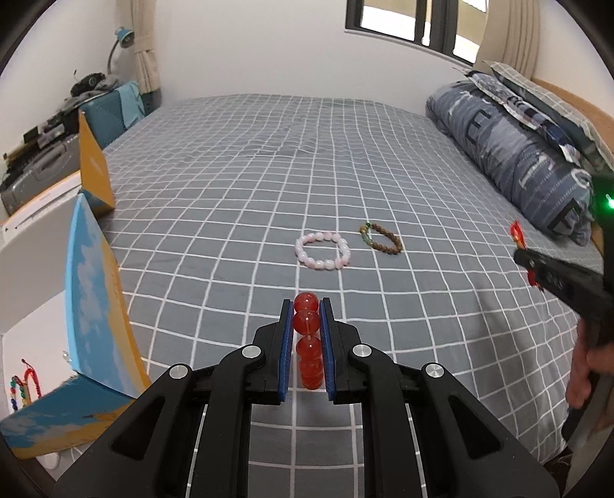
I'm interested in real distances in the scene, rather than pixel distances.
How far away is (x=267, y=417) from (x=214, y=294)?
143 mm

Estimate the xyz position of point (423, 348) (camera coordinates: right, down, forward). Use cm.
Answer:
(12.6, 10.3, 21.5)

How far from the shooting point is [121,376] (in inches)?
4.56

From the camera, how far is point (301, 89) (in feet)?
3.089

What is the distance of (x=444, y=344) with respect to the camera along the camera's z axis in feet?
0.710

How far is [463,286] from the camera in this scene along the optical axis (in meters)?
0.275

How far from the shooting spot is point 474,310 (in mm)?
249

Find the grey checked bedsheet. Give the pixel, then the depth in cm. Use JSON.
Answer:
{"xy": [238, 184], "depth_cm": 43.5}

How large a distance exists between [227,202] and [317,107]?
2.474 feet

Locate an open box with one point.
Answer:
(92, 291)

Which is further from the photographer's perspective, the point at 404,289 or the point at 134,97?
the point at 134,97

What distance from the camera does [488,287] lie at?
27.6 cm

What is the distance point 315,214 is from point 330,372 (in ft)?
1.048

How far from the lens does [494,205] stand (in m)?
0.492

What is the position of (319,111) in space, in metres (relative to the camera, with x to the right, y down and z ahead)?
(0.060, -0.586, 0.860)

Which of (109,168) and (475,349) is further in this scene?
(109,168)

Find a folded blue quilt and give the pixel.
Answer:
[510,149]

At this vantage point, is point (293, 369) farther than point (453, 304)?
No

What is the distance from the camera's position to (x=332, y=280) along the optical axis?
27.3cm

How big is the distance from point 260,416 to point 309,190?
0.377m
